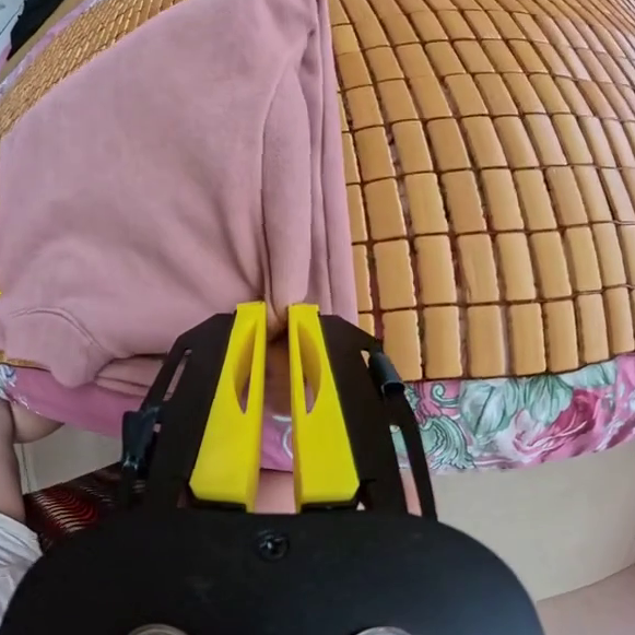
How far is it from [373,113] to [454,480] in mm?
744

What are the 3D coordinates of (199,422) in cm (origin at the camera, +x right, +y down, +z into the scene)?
(-2.9, 2.6, 7.0)

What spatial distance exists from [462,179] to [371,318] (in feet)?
0.342

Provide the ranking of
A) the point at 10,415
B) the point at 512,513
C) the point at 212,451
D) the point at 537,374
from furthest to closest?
1. the point at 512,513
2. the point at 10,415
3. the point at 537,374
4. the point at 212,451

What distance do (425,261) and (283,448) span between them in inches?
5.89

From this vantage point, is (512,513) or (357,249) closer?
(357,249)

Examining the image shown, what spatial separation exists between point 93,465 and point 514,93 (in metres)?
1.447

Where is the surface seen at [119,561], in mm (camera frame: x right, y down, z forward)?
(-33, 44, 37)

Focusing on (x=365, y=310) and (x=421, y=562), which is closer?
(x=421, y=562)

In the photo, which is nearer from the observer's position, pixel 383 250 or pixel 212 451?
pixel 212 451

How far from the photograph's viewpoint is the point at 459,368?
165 mm

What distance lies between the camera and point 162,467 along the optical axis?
2.30 inches

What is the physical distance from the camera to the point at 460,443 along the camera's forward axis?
0.173 metres

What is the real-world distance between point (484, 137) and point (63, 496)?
30.03 inches

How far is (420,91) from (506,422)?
0.224m

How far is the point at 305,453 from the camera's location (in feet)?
0.222

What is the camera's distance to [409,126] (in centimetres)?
17.8

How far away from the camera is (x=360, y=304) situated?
179 millimetres

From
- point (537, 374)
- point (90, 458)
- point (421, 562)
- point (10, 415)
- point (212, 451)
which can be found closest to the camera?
point (421, 562)

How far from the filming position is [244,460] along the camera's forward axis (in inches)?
2.54

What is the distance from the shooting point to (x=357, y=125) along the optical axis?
0.611ft

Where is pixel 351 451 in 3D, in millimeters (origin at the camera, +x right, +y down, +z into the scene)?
(8, 31, 68)

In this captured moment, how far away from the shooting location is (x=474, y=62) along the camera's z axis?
168 mm
